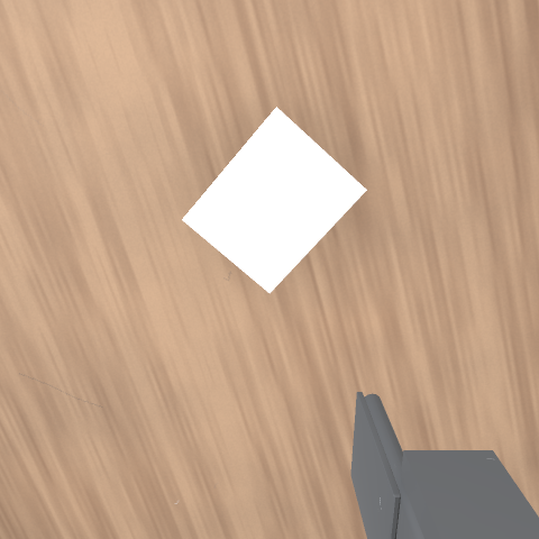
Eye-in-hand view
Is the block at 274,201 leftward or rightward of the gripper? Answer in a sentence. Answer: Relative to my fingers, the block at 274,201 is on my right.
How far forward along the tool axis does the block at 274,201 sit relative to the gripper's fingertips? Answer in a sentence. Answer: In the pointing direction, the distance still to close between the jaws and the block at 274,201 is 6.1 centimetres.
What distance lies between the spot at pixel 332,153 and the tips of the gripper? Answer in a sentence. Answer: The spot at pixel 332,153 lies roughly 11.2 centimetres from the fingertips.
